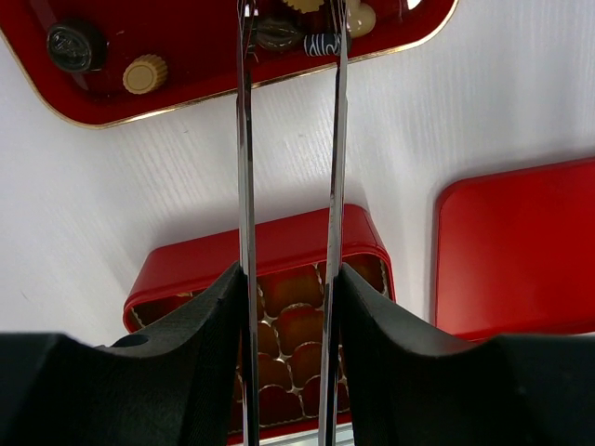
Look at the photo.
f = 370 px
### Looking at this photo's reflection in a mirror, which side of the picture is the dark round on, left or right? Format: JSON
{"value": "right"}

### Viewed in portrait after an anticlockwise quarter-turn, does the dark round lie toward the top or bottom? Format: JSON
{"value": "bottom"}

